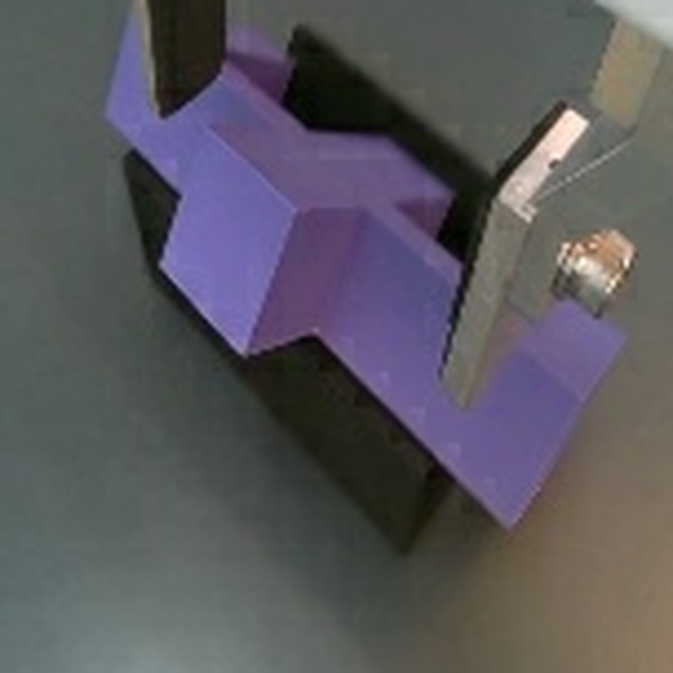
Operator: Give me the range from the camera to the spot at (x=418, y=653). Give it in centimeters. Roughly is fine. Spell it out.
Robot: Twenty-one centimetres
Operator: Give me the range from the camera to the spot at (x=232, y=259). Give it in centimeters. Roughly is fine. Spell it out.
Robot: Sixteen centimetres
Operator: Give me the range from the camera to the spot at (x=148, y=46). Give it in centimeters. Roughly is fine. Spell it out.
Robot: Fifteen centimetres
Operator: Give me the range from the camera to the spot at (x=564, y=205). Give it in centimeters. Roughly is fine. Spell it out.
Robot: Eleven centimetres
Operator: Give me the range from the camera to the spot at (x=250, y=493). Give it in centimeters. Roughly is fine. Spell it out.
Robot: Twenty-three centimetres
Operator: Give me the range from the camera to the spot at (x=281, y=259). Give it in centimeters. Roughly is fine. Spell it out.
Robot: Sixteen centimetres
